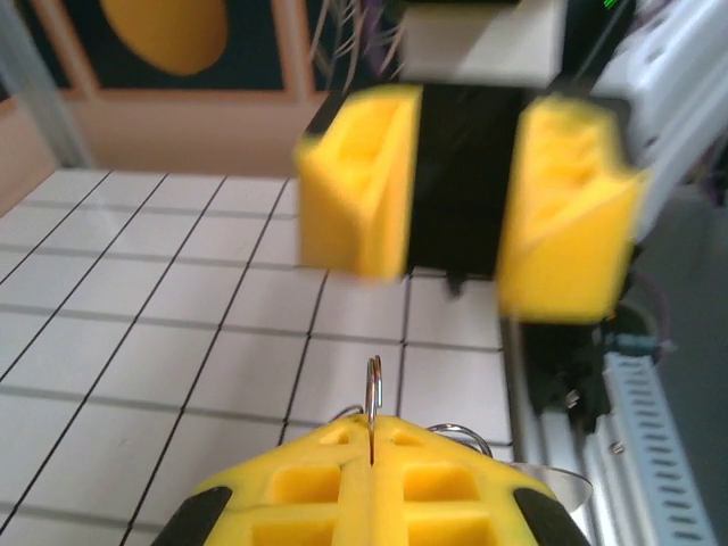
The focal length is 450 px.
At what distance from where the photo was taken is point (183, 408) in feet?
1.38

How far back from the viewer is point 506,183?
0.15 m

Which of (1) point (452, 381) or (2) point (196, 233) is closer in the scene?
(1) point (452, 381)

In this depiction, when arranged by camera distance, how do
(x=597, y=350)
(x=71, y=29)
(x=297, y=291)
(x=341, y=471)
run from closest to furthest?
(x=341, y=471), (x=597, y=350), (x=297, y=291), (x=71, y=29)

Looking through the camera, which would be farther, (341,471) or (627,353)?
(627,353)

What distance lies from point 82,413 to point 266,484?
443mm

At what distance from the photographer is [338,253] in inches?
3.65

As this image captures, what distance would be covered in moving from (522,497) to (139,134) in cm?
84.2

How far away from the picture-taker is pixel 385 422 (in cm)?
8.6

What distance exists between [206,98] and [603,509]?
0.72m

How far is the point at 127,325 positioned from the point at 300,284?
0.20 meters

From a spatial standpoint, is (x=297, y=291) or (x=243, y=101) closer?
(x=297, y=291)

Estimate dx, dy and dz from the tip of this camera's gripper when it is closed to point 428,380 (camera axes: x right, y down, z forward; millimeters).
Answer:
(62, 67, 339)

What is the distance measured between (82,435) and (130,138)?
1.772 feet

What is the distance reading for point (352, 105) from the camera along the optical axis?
12.3 cm

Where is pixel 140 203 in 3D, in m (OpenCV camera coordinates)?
(-0.330, -0.108, 0.667)

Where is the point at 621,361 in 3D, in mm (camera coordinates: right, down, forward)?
(256, 84, 440)

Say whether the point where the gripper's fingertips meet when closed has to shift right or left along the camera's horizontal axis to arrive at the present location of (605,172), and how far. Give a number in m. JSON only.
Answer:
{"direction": "right", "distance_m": 0.049}

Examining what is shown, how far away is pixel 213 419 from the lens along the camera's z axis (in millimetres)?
411

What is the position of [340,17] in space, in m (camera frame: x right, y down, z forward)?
(-0.028, -0.344, 0.596)

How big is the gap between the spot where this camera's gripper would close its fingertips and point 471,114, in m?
0.10

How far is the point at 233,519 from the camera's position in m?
0.06

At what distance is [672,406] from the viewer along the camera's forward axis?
404mm

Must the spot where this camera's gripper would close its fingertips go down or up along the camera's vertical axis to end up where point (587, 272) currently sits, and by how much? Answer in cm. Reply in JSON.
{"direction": "up", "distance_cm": 3.5}

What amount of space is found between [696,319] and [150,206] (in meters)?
0.71

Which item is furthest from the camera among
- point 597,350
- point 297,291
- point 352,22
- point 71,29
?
point 71,29

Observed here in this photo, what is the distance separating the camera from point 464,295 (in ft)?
1.68
